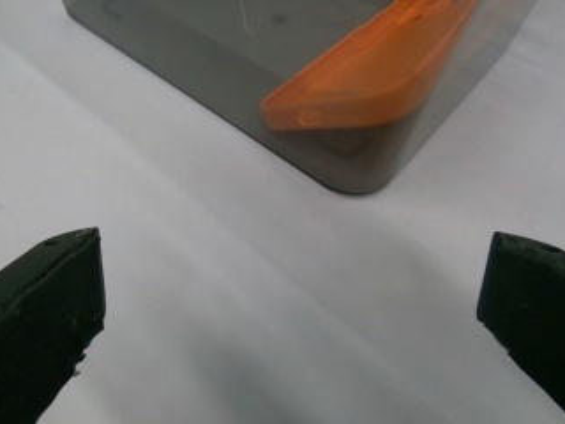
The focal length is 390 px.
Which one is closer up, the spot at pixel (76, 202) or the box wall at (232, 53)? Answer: the spot at pixel (76, 202)
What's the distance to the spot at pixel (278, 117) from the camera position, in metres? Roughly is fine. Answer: around 0.18 metres
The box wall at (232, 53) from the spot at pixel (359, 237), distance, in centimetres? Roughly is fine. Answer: around 13 centimetres
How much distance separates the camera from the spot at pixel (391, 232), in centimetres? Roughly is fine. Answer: around 16 centimetres
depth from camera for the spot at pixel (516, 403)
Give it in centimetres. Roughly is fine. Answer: around 13 centimetres
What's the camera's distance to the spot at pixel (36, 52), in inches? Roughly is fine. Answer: around 8 inches
